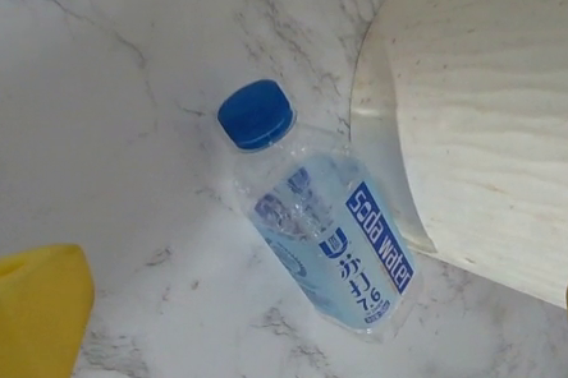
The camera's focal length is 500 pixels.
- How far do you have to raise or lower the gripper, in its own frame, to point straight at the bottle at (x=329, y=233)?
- Move 9.1cm down.
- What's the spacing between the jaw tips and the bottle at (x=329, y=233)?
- approx 14.3cm
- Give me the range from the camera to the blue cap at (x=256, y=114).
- About 22.5cm.
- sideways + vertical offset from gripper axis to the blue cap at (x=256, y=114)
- You'd move 3.4cm to the left and 3.7cm down.
